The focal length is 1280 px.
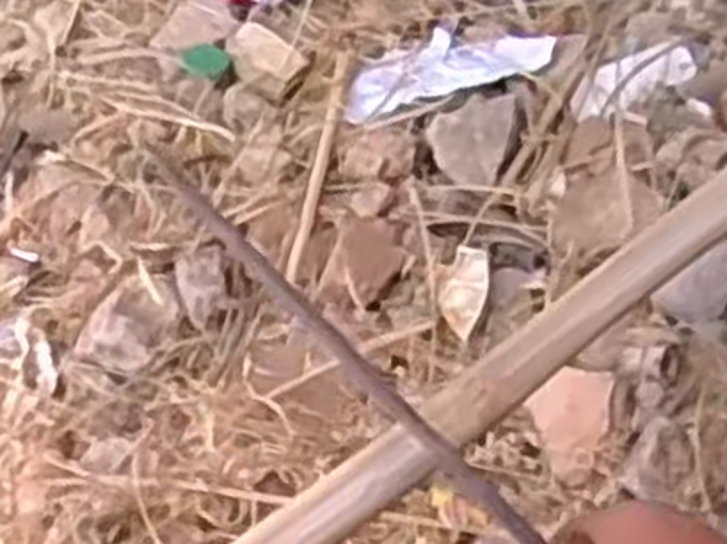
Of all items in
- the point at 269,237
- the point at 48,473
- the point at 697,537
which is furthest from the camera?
the point at 269,237

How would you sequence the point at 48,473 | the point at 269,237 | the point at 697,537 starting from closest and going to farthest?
the point at 697,537, the point at 48,473, the point at 269,237

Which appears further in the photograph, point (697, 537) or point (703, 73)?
point (703, 73)

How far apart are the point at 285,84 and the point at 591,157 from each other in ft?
0.903

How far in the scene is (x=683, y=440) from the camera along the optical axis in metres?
0.838

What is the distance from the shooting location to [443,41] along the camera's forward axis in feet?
3.755

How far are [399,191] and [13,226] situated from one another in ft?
1.024

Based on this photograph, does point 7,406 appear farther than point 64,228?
No

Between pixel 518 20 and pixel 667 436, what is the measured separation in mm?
469

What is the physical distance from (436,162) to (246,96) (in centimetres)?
18.8

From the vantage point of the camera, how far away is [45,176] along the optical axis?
1.077 meters

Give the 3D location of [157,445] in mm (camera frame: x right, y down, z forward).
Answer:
(-142, 119, 881)

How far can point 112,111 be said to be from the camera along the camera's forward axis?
112.2 centimetres

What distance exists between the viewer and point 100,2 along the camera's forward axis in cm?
120.6

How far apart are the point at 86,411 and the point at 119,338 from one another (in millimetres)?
62

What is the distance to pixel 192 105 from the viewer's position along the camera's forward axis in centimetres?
111.3

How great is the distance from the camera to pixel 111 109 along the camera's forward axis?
1.123 meters

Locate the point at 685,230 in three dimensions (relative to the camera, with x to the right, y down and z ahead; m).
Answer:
(0.145, -0.019, 0.573)

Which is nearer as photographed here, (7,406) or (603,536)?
(603,536)

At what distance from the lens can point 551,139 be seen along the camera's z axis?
1.054 meters

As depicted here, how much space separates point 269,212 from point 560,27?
324 millimetres

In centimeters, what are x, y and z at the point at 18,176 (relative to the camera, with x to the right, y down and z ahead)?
(-28.7, -7.9, 108.0)

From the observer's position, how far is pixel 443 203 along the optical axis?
101.2cm
